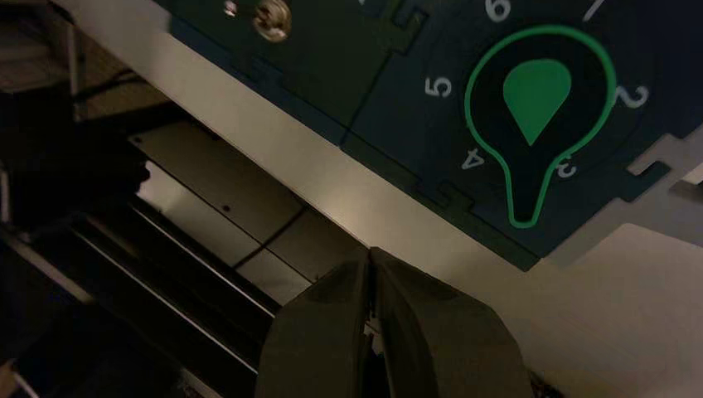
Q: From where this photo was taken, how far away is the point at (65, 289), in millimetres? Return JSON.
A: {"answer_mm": 288}
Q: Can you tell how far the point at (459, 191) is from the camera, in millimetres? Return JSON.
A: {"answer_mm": 158}
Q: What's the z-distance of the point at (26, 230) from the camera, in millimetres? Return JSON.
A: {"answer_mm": 285}
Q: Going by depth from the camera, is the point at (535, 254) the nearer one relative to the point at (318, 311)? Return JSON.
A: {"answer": false}
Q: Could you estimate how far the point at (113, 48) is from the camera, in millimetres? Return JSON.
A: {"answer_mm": 300}
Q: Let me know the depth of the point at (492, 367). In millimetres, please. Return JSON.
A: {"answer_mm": 69}
